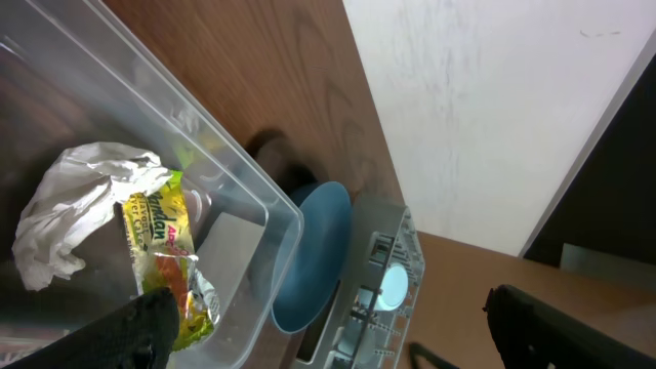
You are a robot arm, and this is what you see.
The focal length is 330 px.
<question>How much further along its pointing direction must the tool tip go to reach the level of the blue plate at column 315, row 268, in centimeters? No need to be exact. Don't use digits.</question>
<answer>Thirty-three centimetres.</answer>
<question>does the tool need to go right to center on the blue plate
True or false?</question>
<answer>False.</answer>
